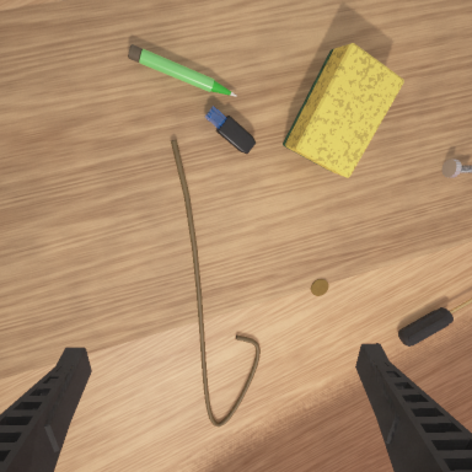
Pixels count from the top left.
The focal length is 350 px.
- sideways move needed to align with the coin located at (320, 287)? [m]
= 0.104 right
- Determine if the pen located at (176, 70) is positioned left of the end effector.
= Yes
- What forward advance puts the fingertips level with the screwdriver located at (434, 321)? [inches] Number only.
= 8.5
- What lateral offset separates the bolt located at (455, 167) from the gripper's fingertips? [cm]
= 23.4 right
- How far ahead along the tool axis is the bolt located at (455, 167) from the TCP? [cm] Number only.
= 23.8
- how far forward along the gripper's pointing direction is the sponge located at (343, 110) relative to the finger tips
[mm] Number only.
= 200
